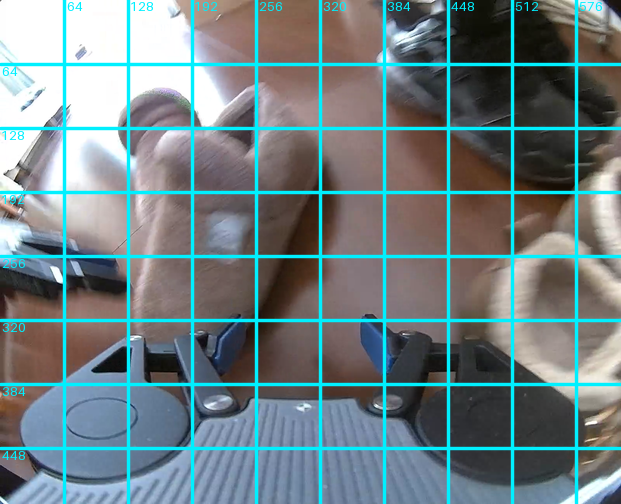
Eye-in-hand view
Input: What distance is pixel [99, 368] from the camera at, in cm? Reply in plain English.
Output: Somewhere near 7 centimetres.
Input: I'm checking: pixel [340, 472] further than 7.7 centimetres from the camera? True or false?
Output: false
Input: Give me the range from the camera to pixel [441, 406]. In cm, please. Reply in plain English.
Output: Close to 6 centimetres.
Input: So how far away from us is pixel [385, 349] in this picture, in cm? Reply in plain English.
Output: I'd estimate 9 centimetres.
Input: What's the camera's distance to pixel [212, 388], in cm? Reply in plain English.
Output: It's about 7 centimetres away.
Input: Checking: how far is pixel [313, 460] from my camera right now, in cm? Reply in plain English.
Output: About 5 centimetres.
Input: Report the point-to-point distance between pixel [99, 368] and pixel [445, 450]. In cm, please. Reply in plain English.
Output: Somewhere around 10 centimetres.
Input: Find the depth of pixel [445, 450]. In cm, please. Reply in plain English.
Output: I'd estimate 4 centimetres.
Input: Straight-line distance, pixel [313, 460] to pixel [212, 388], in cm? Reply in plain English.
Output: I get 3 centimetres.
